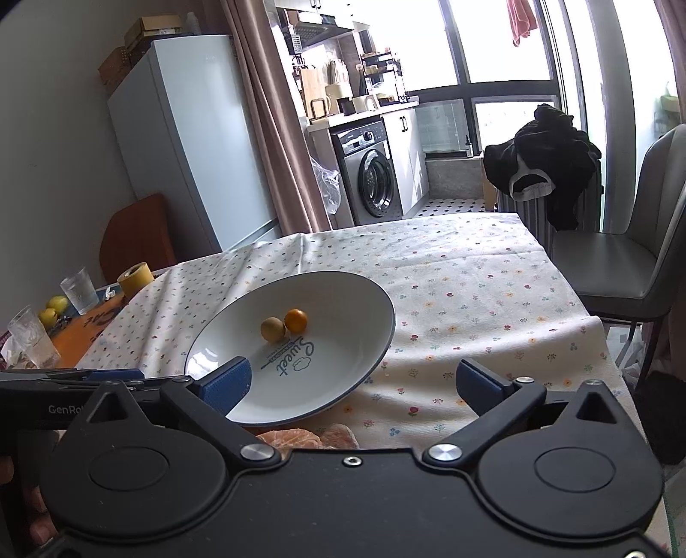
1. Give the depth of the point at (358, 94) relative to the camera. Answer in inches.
About 99 in
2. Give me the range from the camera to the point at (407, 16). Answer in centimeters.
About 202 cm
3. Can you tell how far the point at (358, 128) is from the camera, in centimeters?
About 172 cm
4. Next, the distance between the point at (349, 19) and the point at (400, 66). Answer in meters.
About 0.66 m
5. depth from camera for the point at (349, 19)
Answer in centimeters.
About 175 cm
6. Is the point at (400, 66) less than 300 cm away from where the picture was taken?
Yes
